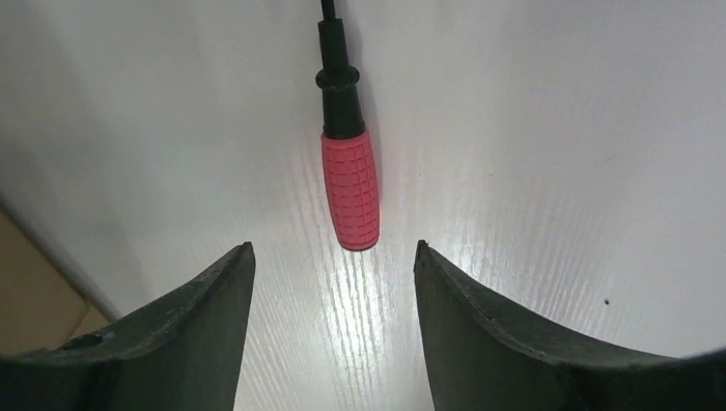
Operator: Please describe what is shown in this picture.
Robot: A slender tool with a textured red end and a black upper section lies on a pale, glossy surface, with two black gripper fingers in the foreground and a brown, box-like object at the left edge.
Operator: For this image, determine the depth of the handle located at (350, 187).
Robot: Approximately 179mm.
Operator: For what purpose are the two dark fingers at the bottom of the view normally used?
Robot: Grasping and lifting objects
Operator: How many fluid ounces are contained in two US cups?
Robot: 16 US fluid ounces
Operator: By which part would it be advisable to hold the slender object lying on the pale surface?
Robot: It should be held by its textured red end.
